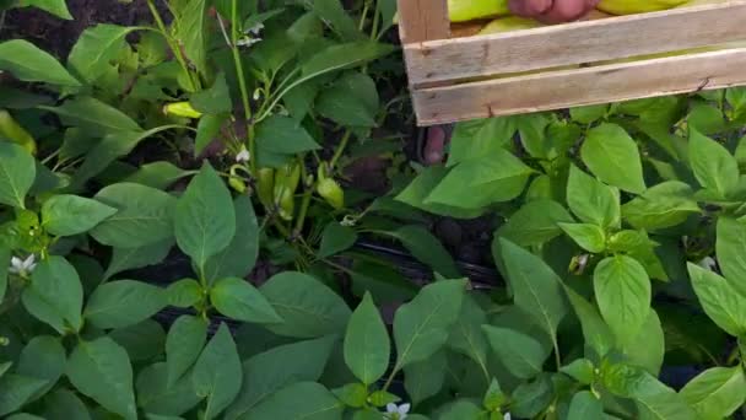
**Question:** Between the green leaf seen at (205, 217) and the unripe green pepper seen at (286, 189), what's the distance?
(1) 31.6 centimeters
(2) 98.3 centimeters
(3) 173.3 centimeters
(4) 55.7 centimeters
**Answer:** 1

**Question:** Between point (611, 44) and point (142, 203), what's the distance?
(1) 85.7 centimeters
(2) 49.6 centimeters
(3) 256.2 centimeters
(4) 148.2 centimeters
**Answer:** 2

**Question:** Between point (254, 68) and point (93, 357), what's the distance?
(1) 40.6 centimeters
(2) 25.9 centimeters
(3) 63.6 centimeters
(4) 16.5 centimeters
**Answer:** 1

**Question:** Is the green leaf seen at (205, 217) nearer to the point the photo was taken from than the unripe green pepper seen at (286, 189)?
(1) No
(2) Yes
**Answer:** 2

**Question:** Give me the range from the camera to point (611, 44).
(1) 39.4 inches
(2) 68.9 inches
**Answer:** 1

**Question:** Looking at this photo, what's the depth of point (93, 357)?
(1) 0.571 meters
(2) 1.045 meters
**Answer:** 2

